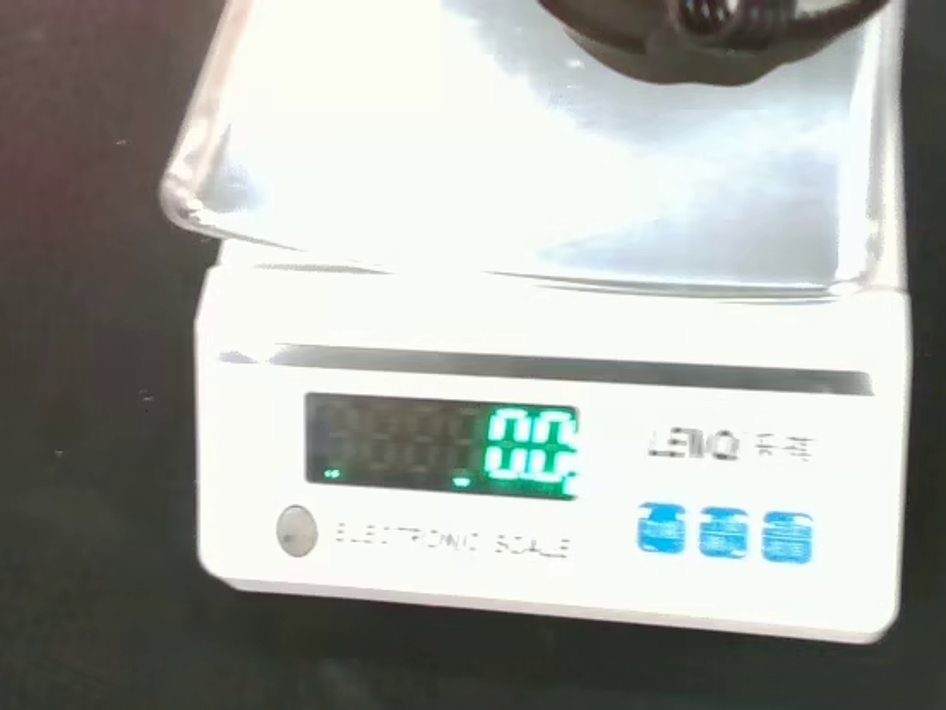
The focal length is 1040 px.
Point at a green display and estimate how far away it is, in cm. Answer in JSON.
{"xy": [528, 450], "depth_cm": 27.8}
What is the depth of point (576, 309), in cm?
27.4
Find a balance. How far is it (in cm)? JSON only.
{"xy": [549, 343], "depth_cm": 27.5}
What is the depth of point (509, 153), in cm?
29.0
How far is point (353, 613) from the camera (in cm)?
30.5
